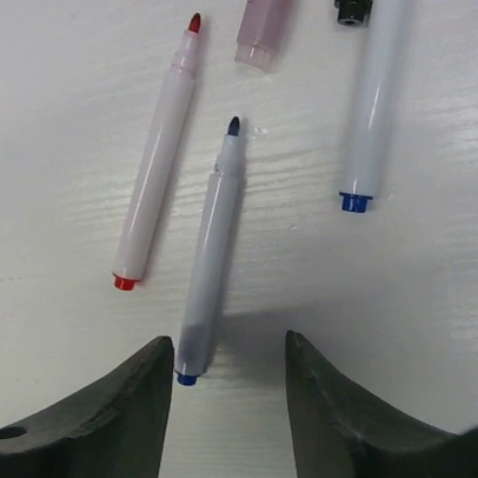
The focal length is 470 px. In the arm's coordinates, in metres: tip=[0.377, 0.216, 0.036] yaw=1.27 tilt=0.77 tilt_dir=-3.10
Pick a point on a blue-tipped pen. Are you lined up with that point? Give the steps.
Blue-tipped pen: at (212, 254)
Where the gripper would land, going straight down: (236, 339)
Offset right in the picture: about -0.007 m
Offset up in the picture: about 0.028 m
Picture right, in the arm's axes = (cos(yaw), sin(yaw)) = (cos(1.27), sin(1.27)) = (0.296, 0.955)
Picture up, in the arm's axes = (-sin(yaw), cos(yaw)) = (-0.955, 0.296)
Move = offset right * picture right + offset up * picture up = -0.007 * (0.296, 0.955) + 0.028 * (-0.955, 0.296) = (-0.029, 0.002) m
Goal = tip + move = (0.377, 0.216) + (-0.029, 0.002) = (0.348, 0.218) m
Length of the move = sqrt((-0.029)^2 + 0.002^2) = 0.029 m
Lined up (within 0.02 m)? 0.029 >= 0.02, so no
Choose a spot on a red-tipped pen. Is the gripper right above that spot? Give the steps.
Red-tipped pen: at (154, 159)
Where the gripper would land, going straight down: (236, 339)
Offset right in the picture: about -0.025 m
Offset up in the picture: about 0.059 m
Picture right, in the arm's axes = (cos(yaw), sin(yaw)) = (cos(1.27), sin(1.27)) = (0.296, 0.955)
Picture up, in the arm's axes = (-sin(yaw), cos(yaw)) = (-0.955, 0.296)
Move = offset right * picture right + offset up * picture up = -0.025 * (0.296, 0.955) + 0.059 * (-0.955, 0.296) = (-0.064, -0.006) m
Goal = tip + move = (0.377, 0.216) + (-0.064, -0.006) = (0.313, 0.210) m
Length of the move = sqrt((-0.064)^2 + (-0.006)^2) = 0.064 m
Lined up (within 0.02 m)? 0.064 >= 0.02, so no
